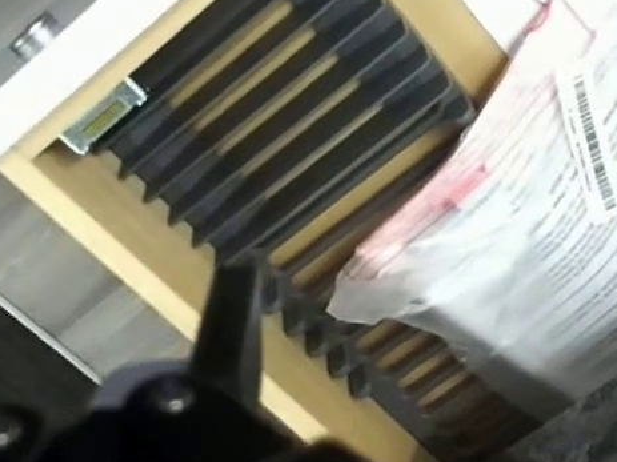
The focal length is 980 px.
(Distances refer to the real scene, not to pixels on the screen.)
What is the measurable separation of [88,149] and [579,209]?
241 millimetres

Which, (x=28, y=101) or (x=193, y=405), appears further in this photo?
(x=28, y=101)

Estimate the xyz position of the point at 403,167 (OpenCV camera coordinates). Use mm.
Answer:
(48, -33, 497)

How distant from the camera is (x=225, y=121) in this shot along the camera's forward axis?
1.576 ft

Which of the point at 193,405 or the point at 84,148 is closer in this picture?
the point at 193,405

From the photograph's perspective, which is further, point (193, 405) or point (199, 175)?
point (199, 175)

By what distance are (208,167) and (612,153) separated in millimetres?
203

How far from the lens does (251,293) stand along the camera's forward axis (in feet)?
0.476

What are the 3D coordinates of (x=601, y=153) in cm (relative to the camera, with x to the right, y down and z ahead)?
(14.7, -3.9, 48.6)

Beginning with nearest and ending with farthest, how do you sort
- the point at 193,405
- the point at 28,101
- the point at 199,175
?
the point at 193,405 → the point at 28,101 → the point at 199,175

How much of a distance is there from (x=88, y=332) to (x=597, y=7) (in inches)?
39.44

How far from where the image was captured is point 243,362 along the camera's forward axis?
0.129 metres

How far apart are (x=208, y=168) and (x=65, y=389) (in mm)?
978

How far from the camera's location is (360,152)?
1.599 ft

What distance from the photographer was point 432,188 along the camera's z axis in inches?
18.27

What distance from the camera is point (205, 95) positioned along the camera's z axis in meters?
0.473

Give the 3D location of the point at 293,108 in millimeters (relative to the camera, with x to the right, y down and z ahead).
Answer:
(-7, -61, 481)

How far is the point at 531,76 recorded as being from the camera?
469 millimetres

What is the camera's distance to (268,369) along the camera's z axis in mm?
458

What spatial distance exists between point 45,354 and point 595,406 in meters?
1.048

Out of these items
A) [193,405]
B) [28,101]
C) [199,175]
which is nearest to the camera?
[193,405]

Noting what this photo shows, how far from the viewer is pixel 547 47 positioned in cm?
47.1

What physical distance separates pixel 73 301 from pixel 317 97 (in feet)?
2.978
